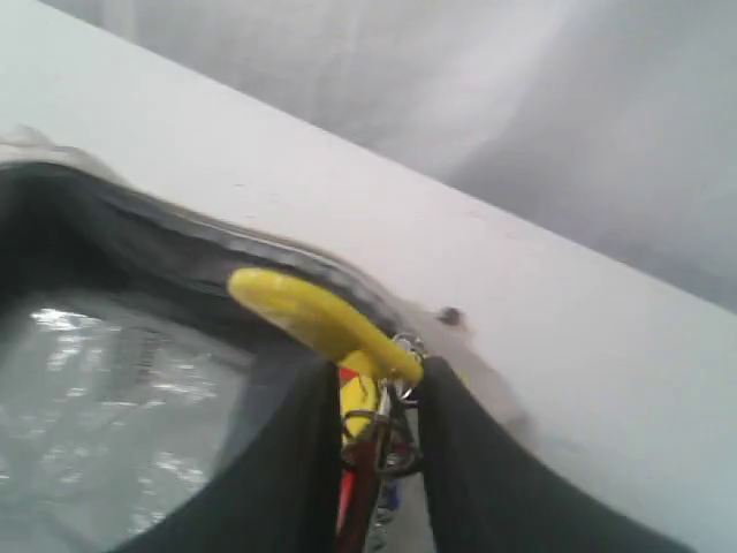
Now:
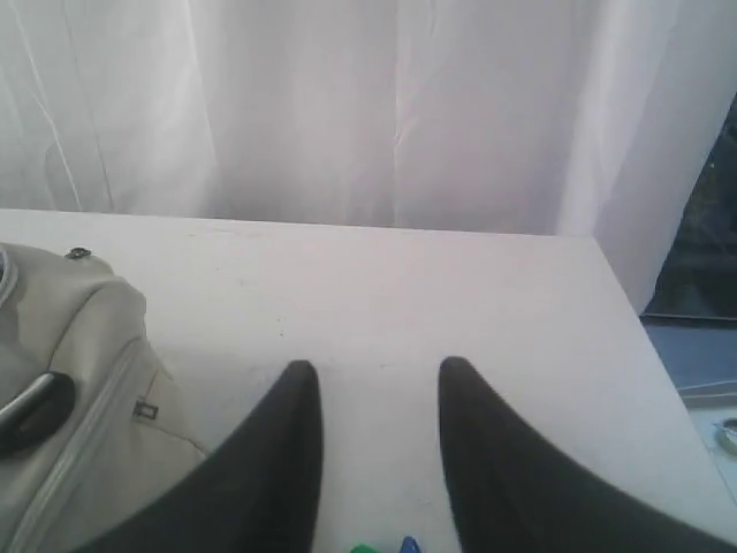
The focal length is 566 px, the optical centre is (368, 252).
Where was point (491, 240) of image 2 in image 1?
out of view
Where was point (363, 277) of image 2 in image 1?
[623, 339]
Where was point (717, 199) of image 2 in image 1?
out of view
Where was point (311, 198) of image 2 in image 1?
[574, 205]
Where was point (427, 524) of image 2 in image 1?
out of view
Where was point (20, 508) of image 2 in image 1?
out of view
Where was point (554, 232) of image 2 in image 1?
out of view
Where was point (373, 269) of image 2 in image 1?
[635, 332]
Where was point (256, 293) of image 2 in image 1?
[512, 316]
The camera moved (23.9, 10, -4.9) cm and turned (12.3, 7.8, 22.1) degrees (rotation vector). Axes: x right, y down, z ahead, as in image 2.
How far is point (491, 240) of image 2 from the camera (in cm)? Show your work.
Match in image 1: out of view, so can't triangulate
Depth by eye ≈ 75.7 cm
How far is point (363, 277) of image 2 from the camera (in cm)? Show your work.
Match in image 1: (623, 339)
Lens distortion: small
Corrected for the turn = (623, 339) rotated by (-12.3, -7.8, -22.1) degrees = (581, 369)
Disparity in x = 581 - 363 = 218 px
Pixels from centre = 581 - 368 = 213 px
Depth = (focal length · move right - pixels from centre · move ahead) / disparity = (566 · 23.9 - 213 · (-4.9)) / 218 = (13527.4 - (-1043.7)) / 218 = 14571.1 / 218 = 66.8 cm
